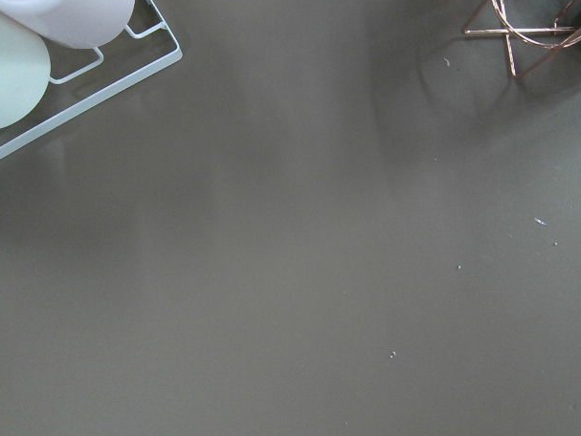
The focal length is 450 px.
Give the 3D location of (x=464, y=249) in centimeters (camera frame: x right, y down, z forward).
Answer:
(14.4, 2.6, 36.7)

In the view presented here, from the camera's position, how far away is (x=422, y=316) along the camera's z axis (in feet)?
1.175

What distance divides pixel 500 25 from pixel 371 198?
19.7 cm

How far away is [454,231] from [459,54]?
157 millimetres

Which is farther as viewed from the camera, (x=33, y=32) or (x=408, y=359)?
(x=408, y=359)

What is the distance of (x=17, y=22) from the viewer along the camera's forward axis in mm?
258

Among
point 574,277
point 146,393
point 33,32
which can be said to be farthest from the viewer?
point 574,277

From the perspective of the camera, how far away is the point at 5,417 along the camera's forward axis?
33.4cm

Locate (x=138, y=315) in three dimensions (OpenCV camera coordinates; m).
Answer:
(-0.119, 0.076, 0.349)

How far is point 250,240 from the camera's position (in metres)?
0.360

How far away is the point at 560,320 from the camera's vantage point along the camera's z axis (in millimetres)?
363

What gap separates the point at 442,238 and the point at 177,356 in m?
0.233

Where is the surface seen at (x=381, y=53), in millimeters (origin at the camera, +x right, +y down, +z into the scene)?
(79, -143, 385)

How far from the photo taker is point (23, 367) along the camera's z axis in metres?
0.340

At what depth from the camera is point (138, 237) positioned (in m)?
0.356

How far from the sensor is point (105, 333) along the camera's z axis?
1.134 ft

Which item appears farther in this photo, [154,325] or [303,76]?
[303,76]

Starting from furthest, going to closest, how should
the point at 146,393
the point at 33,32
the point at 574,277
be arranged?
the point at 574,277 > the point at 146,393 > the point at 33,32

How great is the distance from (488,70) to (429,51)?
0.055 metres

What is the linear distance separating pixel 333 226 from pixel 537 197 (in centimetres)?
17.7

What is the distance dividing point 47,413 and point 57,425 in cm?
1.2

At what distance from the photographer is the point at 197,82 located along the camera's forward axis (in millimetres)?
374

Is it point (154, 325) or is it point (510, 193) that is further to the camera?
point (510, 193)
